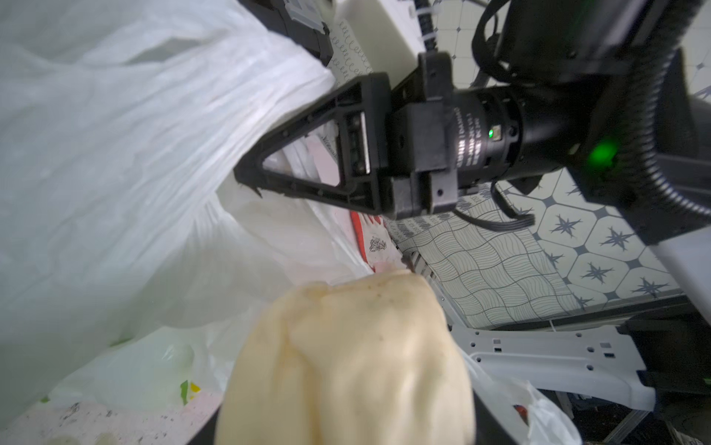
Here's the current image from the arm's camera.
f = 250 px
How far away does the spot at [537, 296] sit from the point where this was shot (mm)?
599
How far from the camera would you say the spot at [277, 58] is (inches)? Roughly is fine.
4
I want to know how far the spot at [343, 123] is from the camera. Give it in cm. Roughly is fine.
12
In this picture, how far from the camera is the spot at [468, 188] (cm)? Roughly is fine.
15
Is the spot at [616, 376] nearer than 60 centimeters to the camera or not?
Yes
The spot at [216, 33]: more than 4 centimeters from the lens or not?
Yes
